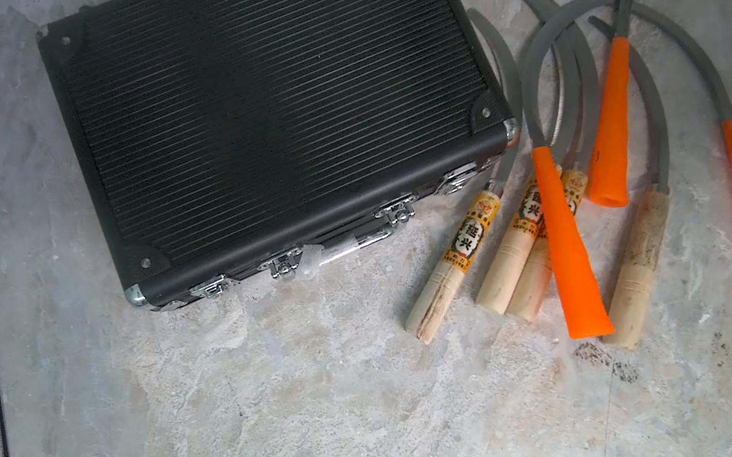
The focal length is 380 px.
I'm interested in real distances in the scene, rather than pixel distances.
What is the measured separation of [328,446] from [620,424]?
0.241 meters

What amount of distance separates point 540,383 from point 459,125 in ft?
0.675

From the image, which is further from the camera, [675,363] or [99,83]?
[675,363]

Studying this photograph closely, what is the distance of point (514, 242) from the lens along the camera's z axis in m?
0.308

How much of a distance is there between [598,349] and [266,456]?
28.6 centimetres

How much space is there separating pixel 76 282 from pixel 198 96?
17.8 cm

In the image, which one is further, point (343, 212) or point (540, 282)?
point (540, 282)

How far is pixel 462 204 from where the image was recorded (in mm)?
336

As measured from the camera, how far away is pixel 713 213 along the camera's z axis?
34.3cm

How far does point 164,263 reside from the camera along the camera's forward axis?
25.0cm

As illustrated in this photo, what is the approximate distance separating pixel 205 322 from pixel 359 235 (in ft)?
0.470

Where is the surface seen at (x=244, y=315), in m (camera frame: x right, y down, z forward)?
(-0.100, 0.068, 0.309)

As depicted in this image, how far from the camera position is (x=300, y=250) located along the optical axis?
28.3 cm

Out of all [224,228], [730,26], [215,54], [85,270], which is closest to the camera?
[224,228]

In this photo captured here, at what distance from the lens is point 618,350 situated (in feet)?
1.036

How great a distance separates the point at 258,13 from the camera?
0.959 feet

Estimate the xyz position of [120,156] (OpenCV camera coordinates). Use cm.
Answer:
(-16.9, -4.5, 26.6)

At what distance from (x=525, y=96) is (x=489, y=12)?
8.9 centimetres

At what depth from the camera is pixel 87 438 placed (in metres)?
0.285

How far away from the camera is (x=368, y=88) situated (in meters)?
0.284

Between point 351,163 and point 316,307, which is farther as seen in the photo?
point 316,307

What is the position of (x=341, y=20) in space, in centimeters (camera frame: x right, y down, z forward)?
(-1.8, -14.1, 29.4)

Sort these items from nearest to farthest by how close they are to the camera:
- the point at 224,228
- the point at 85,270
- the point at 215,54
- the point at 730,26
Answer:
1. the point at 224,228
2. the point at 215,54
3. the point at 85,270
4. the point at 730,26
